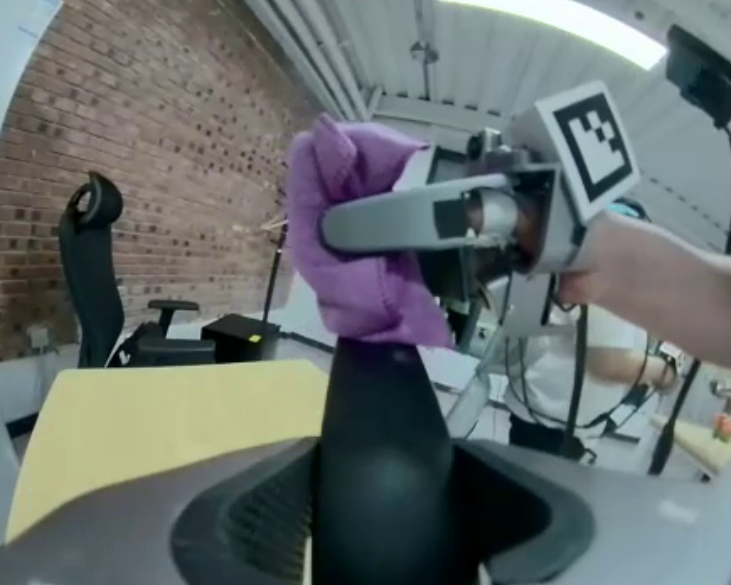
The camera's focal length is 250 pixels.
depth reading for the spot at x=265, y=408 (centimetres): 42.8
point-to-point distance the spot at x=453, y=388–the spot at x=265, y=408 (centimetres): 264.8
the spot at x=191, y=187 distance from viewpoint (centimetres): 133.1
